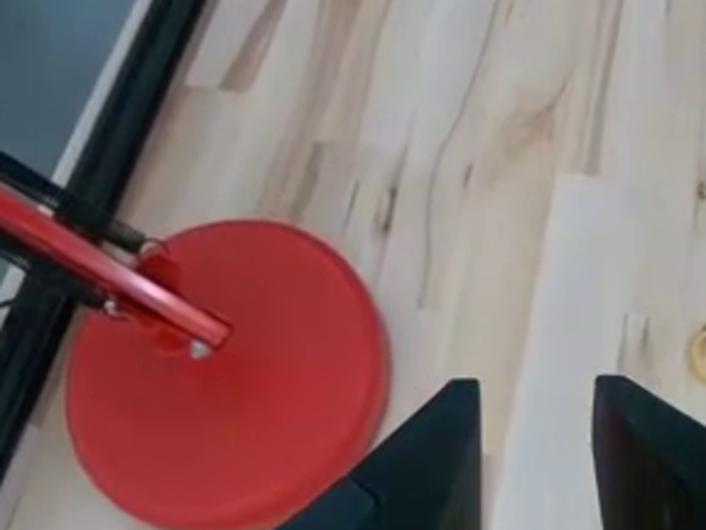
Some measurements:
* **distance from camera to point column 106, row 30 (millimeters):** 1656
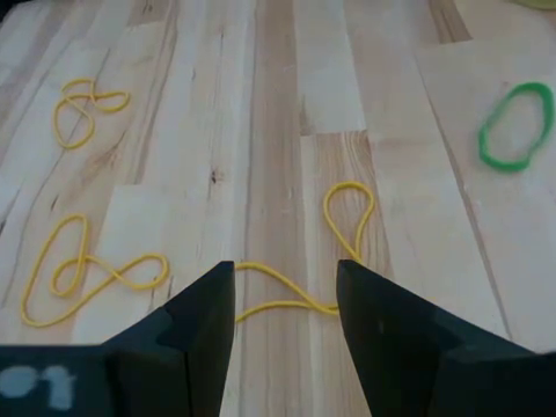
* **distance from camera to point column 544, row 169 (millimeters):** 217
